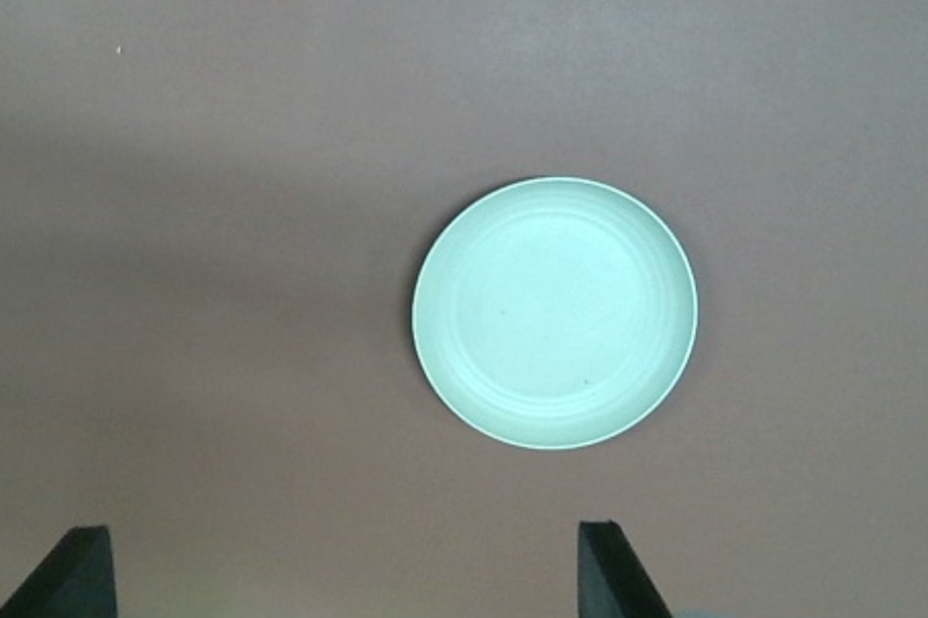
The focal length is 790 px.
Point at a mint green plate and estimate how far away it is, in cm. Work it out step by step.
Location: (553, 304)
Edges: (413, 313), (696, 313)
Apparent size = 696 - 413 = 283 px
True size ≈ 22.2 cm
Distance = focal length × true size / apparent size = 790 × 22.2 / 283 = 62.0 cm
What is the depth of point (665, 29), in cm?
59.3
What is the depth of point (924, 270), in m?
0.613
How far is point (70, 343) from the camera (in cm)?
67.7
